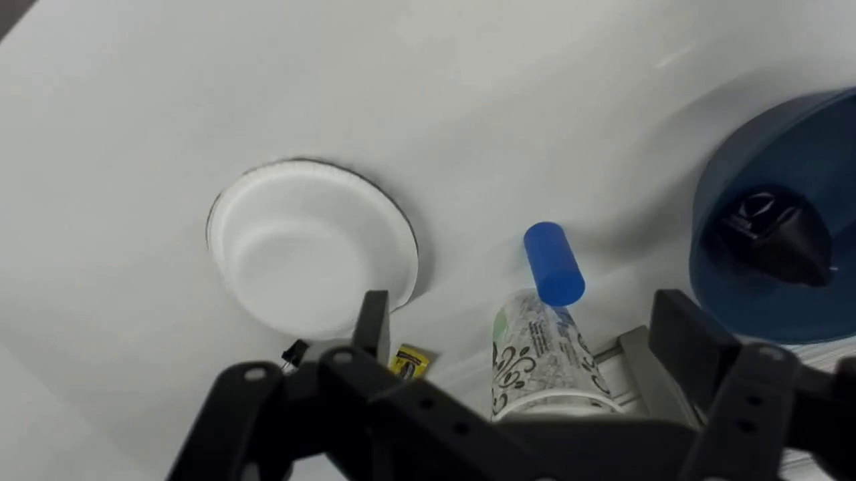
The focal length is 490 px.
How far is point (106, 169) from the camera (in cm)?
33.4
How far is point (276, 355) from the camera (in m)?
0.431
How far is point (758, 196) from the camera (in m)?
0.311
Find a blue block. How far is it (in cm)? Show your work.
Position in the image: (554, 264)
Edges: (531, 273), (573, 256)
Size in the image = √((573 - 531)² + (273 - 256)²) = 45 px
Actual size ≈ 2.9 cm
Distance from the camera = focal length · actual size / size in the image = 490 · 2.9 / 45 = 31.6 cm
